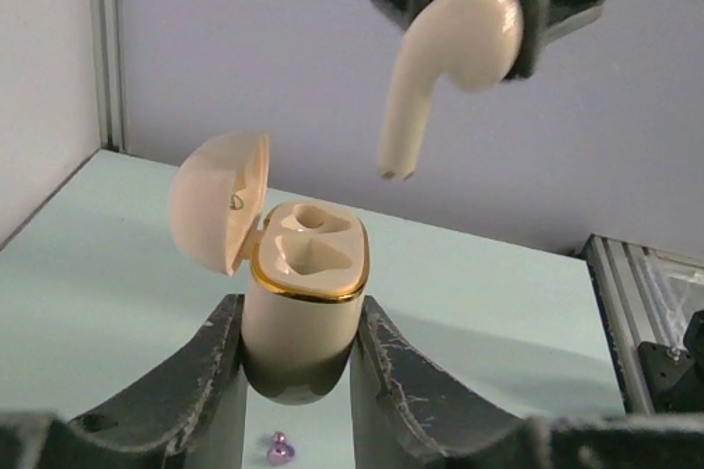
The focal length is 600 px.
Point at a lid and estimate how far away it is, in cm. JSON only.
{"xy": [217, 189], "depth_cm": 10.4}
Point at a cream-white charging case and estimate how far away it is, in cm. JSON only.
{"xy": [304, 248], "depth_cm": 11.3}
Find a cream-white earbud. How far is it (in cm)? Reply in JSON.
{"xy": [461, 42], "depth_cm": 8.9}
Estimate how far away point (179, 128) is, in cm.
88.5
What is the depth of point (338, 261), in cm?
11.2
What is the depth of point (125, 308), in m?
0.64
